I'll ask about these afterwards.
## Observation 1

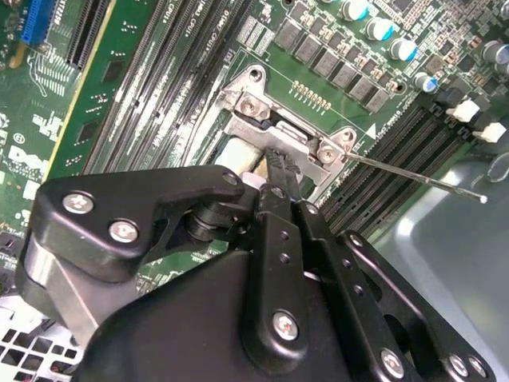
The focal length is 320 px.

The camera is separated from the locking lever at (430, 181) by twelve centimetres.
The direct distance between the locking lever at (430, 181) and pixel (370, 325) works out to seven centimetres.
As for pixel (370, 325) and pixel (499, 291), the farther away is pixel (499, 291).
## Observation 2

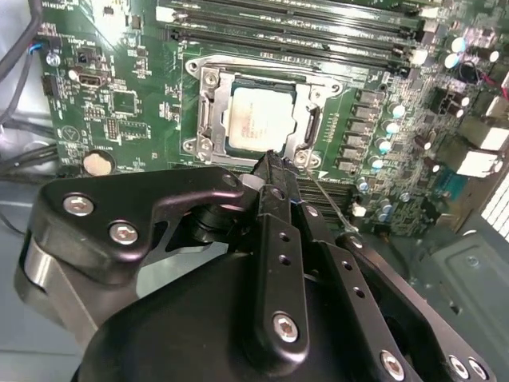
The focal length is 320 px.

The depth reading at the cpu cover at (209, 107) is twenty-one centimetres.
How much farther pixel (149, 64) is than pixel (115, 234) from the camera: thirteen centimetres.
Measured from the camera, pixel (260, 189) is thirteen centimetres away.
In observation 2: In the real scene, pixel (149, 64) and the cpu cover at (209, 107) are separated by five centimetres, point to point.
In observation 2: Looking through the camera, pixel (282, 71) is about twenty centimetres away.
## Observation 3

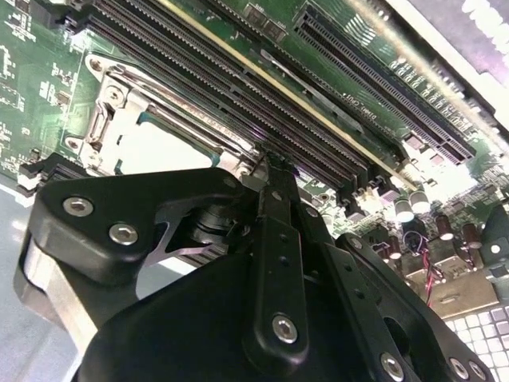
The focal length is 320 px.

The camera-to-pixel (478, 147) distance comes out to fourteen centimetres.
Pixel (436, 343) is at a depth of eight centimetres.
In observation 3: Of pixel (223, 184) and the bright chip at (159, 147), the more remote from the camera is the bright chip at (159, 147).
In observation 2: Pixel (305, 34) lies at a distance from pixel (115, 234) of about seventeen centimetres.
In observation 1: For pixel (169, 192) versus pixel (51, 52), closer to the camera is pixel (169, 192).
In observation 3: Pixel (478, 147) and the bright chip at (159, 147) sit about fourteen centimetres from each other.
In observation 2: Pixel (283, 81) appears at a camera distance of twenty centimetres.
